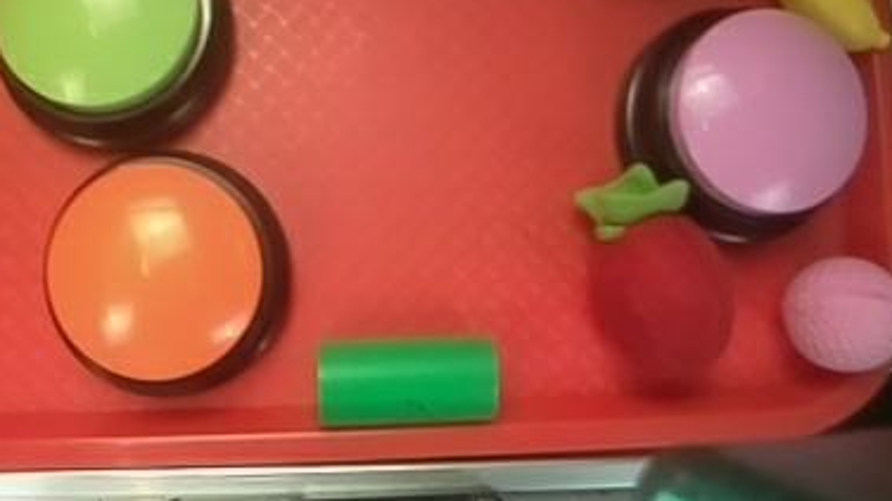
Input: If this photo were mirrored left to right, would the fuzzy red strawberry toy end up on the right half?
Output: no
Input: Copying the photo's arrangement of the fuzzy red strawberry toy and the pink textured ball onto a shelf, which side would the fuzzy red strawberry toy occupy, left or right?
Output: left
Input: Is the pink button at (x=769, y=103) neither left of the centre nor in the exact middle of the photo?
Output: yes
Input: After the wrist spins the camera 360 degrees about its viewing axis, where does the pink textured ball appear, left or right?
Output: right
